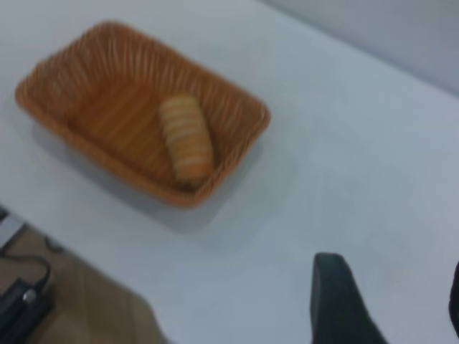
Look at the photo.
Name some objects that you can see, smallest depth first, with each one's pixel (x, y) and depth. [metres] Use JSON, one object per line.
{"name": "bread loaf", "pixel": [184, 127], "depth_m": 0.596}
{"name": "brown wicker basket", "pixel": [102, 93], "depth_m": 0.670}

